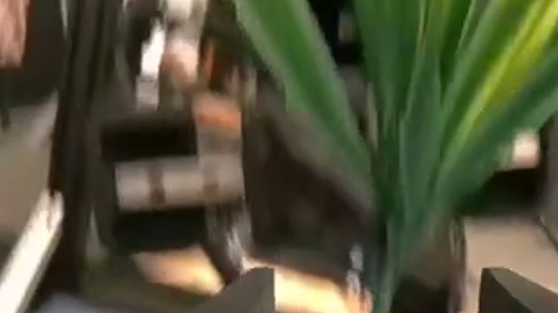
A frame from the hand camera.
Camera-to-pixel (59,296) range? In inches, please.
Around 23.8 in.

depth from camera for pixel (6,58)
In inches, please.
Around 146.2 in.

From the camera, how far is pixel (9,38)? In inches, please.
Around 145.0 in.

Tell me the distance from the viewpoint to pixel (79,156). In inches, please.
Around 22.4 in.

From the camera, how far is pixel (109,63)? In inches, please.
Around 21.5 in.

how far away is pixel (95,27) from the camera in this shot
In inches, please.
Around 21.1 in.

